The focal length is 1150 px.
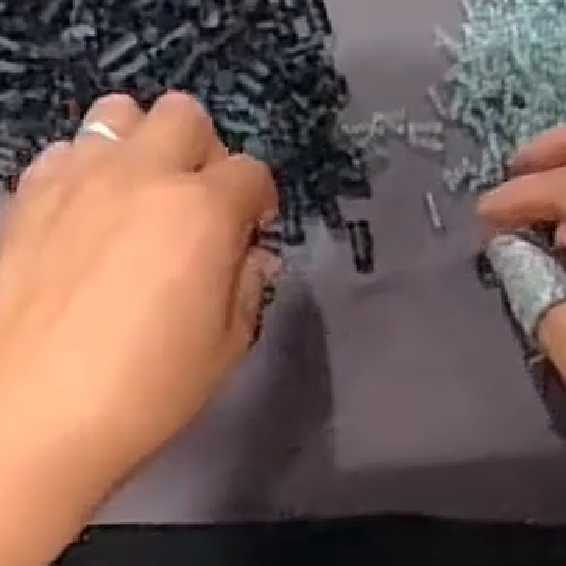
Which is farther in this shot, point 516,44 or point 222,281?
point 516,44

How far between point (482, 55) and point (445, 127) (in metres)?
0.03

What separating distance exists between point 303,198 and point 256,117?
0.04 m

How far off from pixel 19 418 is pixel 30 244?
54mm

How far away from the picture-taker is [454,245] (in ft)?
1.38

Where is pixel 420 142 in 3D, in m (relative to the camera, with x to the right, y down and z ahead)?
(0.053, -0.054, 0.438)

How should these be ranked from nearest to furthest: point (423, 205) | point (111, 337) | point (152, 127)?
1. point (111, 337)
2. point (152, 127)
3. point (423, 205)

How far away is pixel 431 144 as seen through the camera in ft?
1.43

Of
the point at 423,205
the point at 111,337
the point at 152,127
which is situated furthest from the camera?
the point at 423,205

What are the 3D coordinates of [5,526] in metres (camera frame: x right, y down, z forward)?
(-0.074, 0.065, 0.316)

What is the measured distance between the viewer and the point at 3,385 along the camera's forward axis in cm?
32.1

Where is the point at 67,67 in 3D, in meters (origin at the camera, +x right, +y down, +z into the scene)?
(-0.080, -0.081, 0.435)

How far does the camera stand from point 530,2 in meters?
0.44

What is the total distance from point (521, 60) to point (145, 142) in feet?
0.52

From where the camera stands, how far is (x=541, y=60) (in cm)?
43.5

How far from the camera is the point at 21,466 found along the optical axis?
0.32 metres

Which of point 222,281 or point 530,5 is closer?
point 222,281

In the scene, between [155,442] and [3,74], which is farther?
[3,74]

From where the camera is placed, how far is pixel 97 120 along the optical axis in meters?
0.37

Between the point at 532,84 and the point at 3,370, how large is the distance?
0.23m

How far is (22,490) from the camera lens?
12.51 inches

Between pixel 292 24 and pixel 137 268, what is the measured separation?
159 mm

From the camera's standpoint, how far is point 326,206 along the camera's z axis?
0.43m
